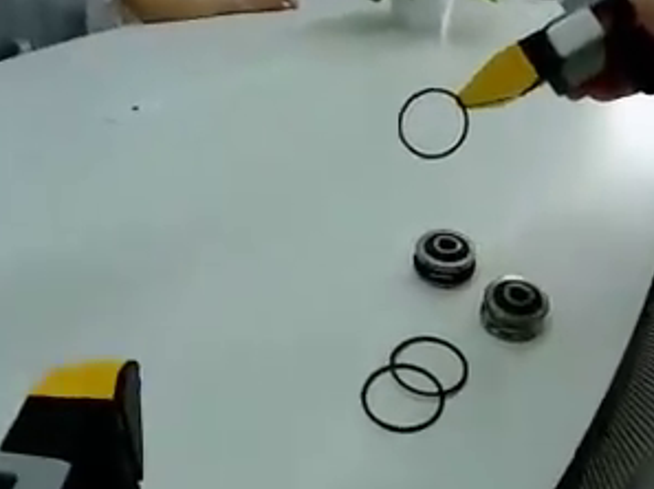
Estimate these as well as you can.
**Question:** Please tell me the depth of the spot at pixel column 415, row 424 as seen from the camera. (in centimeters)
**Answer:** About 22.5 centimeters from the camera.

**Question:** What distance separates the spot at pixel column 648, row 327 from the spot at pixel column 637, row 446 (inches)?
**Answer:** approx 4.7 inches

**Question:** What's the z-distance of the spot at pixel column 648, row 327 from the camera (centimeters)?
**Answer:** It's about 27.9 centimeters away.

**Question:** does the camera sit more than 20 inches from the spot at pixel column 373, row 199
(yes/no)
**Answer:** No.

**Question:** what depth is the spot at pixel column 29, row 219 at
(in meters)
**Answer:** 0.367 meters or so.

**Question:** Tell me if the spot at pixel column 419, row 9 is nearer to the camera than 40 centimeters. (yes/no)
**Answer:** No.

